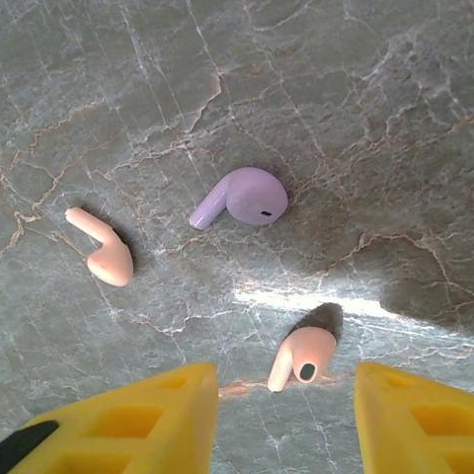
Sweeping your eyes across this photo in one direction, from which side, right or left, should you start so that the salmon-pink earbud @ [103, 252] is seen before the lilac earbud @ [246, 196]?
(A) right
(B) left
B
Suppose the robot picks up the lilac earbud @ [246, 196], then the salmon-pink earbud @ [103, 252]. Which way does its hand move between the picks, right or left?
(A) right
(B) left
B
